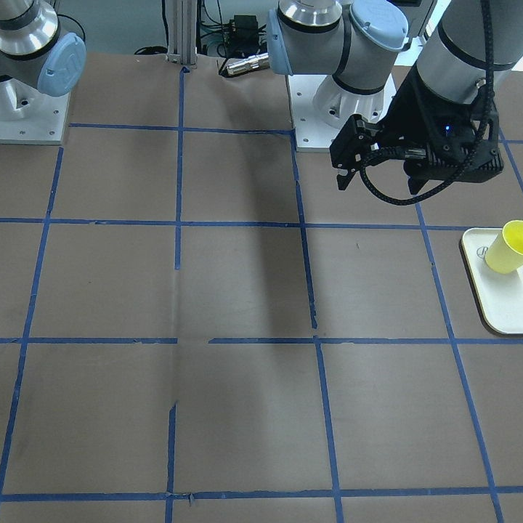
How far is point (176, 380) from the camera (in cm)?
82.0
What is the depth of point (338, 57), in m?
0.95
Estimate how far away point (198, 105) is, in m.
1.13
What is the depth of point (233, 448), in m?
0.77
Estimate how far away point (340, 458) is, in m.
0.77
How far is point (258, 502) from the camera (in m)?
0.74
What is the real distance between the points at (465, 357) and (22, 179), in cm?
88.2
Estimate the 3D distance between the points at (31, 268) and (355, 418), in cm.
61.1
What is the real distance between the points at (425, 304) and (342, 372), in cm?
20.9
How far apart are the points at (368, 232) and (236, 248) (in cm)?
26.2
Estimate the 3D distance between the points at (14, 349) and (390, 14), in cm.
89.7
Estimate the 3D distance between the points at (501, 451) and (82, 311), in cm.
71.2
